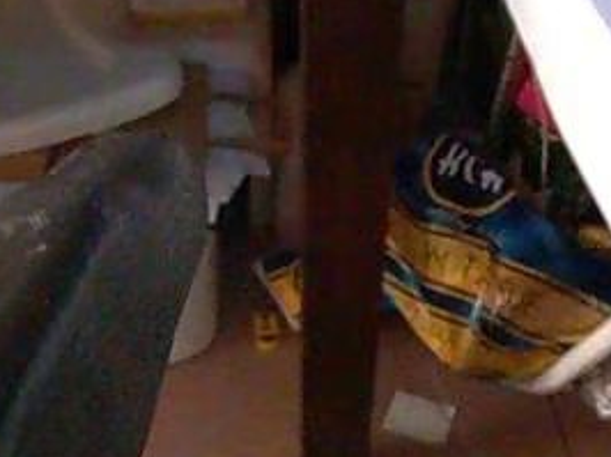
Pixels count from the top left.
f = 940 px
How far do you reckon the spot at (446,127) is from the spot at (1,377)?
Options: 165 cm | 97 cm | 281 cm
97 cm
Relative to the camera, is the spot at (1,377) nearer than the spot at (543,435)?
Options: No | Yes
Yes
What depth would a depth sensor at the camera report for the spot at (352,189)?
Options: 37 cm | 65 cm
65 cm
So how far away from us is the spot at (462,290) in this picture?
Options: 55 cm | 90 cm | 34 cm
90 cm
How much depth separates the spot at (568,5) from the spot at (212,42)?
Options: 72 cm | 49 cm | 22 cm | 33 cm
72 cm
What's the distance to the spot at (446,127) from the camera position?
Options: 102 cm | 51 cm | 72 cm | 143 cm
102 cm
